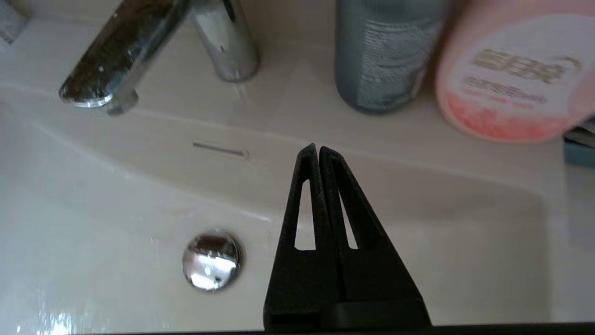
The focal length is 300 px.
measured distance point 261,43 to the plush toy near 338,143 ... no plush toy in this image
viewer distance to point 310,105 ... 27.5 centimeters
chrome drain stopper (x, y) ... 212,260
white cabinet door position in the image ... no white cabinet door in this image
